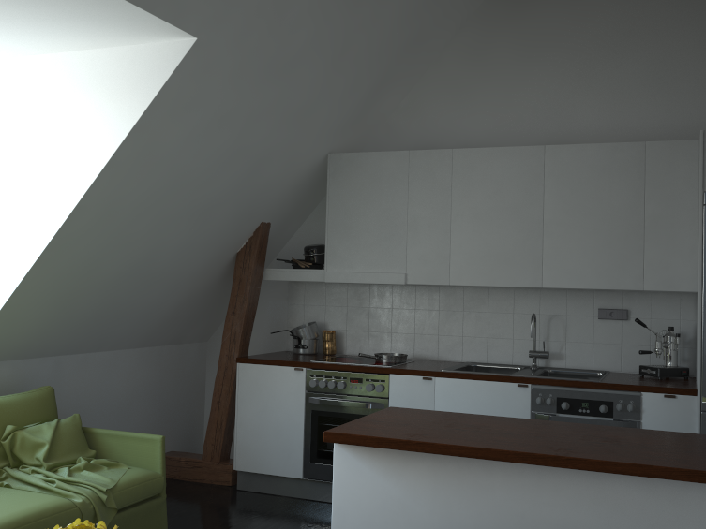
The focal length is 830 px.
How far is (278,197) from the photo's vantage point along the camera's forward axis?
577cm

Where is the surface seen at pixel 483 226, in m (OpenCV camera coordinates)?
(0.85, -0.25, 5.41)

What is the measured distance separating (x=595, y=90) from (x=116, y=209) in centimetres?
327

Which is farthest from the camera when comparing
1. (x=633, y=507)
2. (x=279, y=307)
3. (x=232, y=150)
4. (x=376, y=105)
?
(x=279, y=307)

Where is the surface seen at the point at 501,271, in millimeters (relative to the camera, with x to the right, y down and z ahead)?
(951, 47, 5361)

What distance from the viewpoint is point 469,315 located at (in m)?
5.90

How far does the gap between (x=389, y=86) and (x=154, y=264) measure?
2.05 m

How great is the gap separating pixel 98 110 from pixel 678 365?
3856 mm

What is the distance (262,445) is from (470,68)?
302 centimetres

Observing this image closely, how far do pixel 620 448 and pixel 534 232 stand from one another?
8.66 ft

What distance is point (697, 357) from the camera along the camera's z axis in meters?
5.00

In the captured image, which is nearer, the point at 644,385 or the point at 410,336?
the point at 644,385

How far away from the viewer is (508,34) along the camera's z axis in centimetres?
586

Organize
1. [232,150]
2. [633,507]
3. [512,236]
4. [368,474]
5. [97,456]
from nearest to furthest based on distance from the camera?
[633,507], [368,474], [97,456], [232,150], [512,236]

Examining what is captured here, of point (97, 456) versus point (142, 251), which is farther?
point (142, 251)

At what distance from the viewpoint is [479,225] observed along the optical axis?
5.42m

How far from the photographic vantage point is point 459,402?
16.9ft

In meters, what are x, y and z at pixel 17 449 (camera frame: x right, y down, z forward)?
(-1.68, 0.93, 4.15)

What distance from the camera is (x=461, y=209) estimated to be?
547 cm

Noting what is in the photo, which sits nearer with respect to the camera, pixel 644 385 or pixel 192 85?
pixel 192 85

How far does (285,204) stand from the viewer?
5930 mm

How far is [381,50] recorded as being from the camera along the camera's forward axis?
17.5ft

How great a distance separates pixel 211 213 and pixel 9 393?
159 cm
